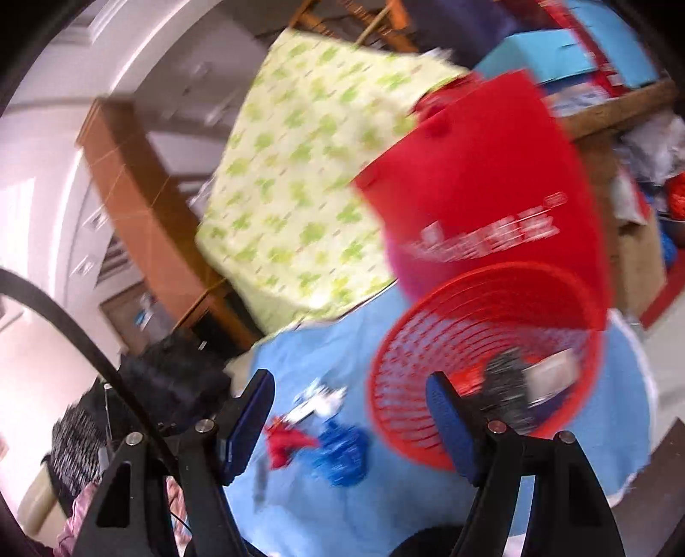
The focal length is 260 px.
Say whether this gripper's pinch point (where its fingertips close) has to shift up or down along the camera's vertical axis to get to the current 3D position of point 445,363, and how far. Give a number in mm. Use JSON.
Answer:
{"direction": "down", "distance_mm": 43}

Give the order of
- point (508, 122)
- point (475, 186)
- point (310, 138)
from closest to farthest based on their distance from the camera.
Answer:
point (508, 122) < point (475, 186) < point (310, 138)

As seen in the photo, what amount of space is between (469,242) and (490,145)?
0.408ft

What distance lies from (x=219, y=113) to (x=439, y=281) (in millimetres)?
3753

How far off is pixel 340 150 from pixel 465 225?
75.3 cm

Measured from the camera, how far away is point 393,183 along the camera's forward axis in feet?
0.978

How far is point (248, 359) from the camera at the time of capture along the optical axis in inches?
45.34

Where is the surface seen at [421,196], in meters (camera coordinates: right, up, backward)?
(0.088, 0.125, -0.283)

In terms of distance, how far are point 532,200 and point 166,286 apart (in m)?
1.590

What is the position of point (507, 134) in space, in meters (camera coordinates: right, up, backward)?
(0.147, 0.153, -0.171)

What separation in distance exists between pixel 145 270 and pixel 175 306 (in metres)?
0.306

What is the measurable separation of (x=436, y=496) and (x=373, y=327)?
20.31 inches

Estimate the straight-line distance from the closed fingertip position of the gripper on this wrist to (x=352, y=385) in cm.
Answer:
43.5

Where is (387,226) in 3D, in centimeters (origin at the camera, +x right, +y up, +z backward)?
(6.7, 12.4, -41.6)

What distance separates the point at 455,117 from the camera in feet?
0.618

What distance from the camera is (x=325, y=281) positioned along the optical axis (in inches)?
45.05

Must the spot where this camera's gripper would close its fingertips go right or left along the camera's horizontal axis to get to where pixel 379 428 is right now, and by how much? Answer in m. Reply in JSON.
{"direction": "right", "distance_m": 0.027}

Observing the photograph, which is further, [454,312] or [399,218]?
[399,218]

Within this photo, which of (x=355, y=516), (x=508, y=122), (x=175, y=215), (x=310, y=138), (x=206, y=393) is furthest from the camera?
(x=175, y=215)

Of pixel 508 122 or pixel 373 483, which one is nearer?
pixel 508 122

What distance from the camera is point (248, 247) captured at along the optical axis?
4.151 ft

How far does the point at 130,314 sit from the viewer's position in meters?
3.311

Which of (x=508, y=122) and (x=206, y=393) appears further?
(x=206, y=393)

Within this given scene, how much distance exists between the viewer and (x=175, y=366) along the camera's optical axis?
37.39 inches

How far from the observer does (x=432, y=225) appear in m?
0.309

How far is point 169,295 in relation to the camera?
4.107 feet

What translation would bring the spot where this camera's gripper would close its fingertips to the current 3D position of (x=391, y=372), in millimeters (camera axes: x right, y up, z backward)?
(49, -45, -164)
